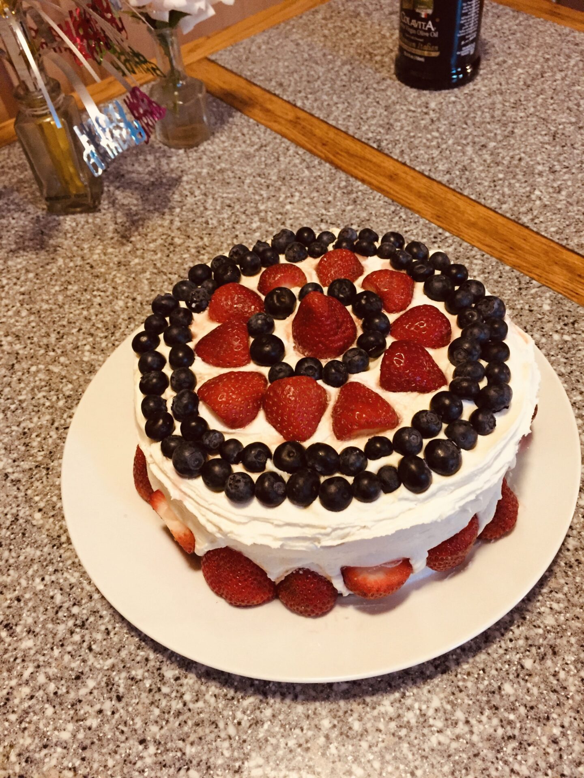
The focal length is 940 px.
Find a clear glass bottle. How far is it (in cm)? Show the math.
Location: (56, 151)
Edge pixels: (23, 84), (78, 212)
Apparent size = √((78 - 23)² + (212 - 84)²) = 139 px
Real size ≈ 11.3 cm
Depth = focal length · real size / apparent size = 940 · 11.3 / 139 = 76.4 cm
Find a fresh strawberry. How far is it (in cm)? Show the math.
Location: (237, 578)
Edge pixels: (202, 557), (272, 599)
Apparent size = √((272 - 202)² + (599 - 557)²) = 82 px
Real size ≈ 4.5 cm
Depth = focal length · real size / apparent size = 940 · 4.5 / 82 = 51.6 cm
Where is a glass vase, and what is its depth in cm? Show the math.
Location: (178, 97)
Edge pixels: (164, 27), (187, 147)
Apparent size = √((187 - 164)² + (147 - 27)²) = 122 px
Real size ≈ 10.9 cm
Depth = focal length · real size / apparent size = 940 · 10.9 / 122 = 84.0 cm
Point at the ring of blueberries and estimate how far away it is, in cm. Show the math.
Location: (334, 373)
Edge pixels: (141, 389), (508, 358)
Apparent size = √((508 - 141)² + (389 - 358)²) = 368 px
Real size ≈ 20.9 cm
Depth = focal length · real size / apparent size = 940 · 20.9 / 368 = 53.4 cm
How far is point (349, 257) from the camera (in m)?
0.59
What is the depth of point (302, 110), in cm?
88.1
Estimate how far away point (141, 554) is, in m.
0.54
